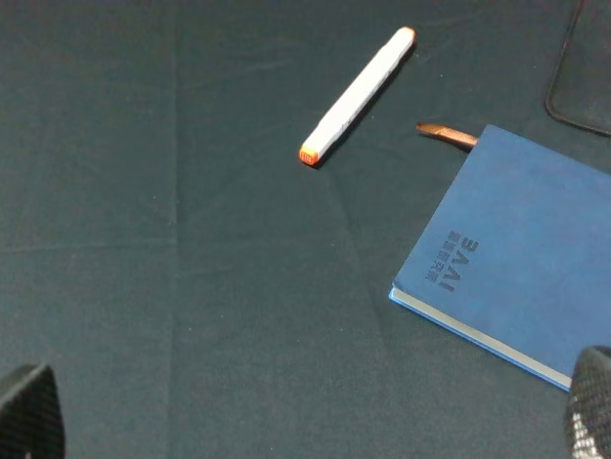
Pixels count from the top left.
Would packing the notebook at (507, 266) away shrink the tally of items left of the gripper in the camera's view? no
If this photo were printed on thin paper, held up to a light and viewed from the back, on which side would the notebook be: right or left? left
